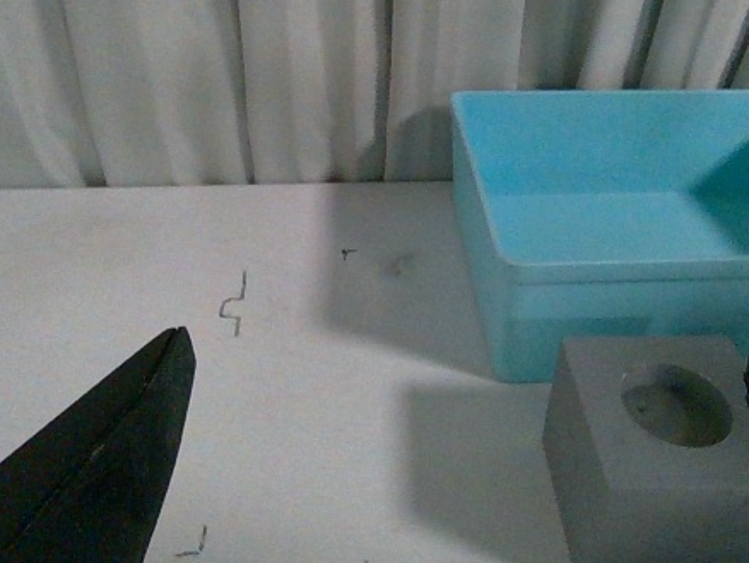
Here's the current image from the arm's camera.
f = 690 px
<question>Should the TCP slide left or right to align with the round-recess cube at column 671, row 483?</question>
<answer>right</answer>
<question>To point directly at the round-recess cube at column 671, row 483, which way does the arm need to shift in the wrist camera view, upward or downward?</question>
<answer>down</answer>
